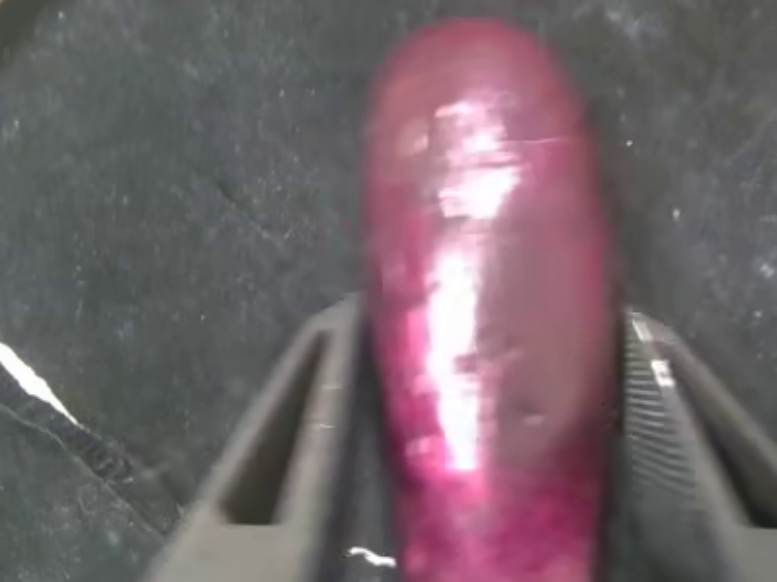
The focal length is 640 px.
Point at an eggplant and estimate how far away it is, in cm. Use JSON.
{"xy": [490, 243], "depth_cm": 9.6}
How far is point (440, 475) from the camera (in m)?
0.098
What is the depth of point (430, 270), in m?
0.097
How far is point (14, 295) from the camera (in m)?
0.131
